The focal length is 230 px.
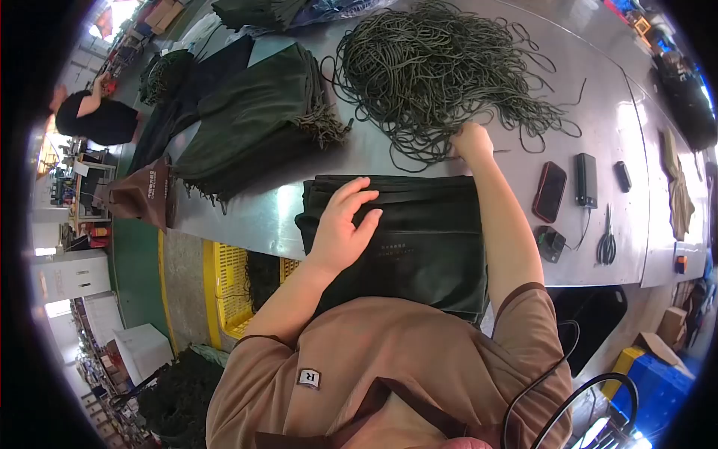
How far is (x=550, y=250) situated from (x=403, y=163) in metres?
0.417

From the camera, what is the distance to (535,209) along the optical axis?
0.469 m

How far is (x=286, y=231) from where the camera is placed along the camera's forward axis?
21.10 inches

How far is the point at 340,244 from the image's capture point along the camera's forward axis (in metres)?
0.320

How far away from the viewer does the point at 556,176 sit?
1.499ft

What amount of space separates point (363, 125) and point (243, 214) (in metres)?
0.389

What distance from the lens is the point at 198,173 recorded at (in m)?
0.383

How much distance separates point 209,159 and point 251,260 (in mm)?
891

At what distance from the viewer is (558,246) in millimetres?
434

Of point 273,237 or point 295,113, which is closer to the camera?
point 295,113

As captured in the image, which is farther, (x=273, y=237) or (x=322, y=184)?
(x=273, y=237)

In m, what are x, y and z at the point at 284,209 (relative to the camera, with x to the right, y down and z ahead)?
(-0.238, -0.035, 0.539)

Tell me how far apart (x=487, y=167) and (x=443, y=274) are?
23.1 cm

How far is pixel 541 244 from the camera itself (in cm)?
44.8

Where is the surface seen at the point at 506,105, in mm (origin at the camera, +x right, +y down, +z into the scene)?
(329, -304, 469)

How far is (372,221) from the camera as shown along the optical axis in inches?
13.33

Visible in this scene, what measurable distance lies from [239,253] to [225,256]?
0.123 metres

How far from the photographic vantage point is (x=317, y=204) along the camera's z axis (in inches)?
16.46

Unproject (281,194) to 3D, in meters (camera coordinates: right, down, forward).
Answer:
(-0.250, -0.074, 0.544)

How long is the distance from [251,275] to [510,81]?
1.450 m
